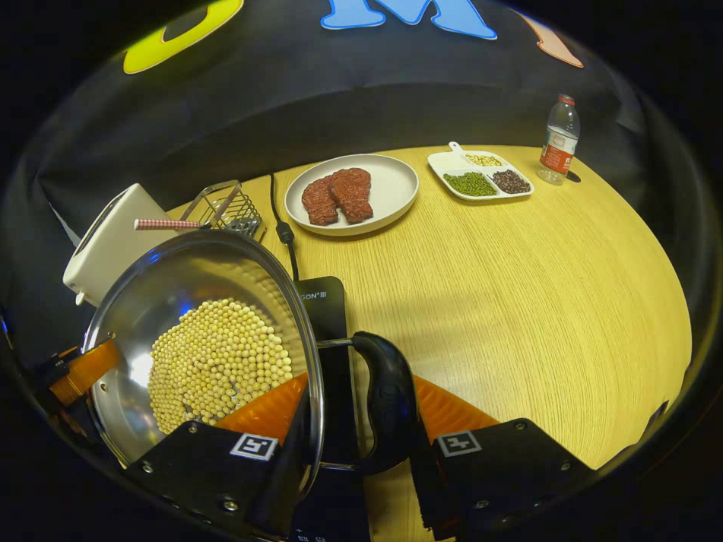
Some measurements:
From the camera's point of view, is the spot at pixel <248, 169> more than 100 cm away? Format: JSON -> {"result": false}
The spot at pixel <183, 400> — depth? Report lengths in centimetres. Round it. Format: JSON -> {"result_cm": 15}
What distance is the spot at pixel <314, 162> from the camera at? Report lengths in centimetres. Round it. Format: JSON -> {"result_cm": 47}
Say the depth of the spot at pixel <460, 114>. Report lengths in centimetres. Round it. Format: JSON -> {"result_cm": 38}
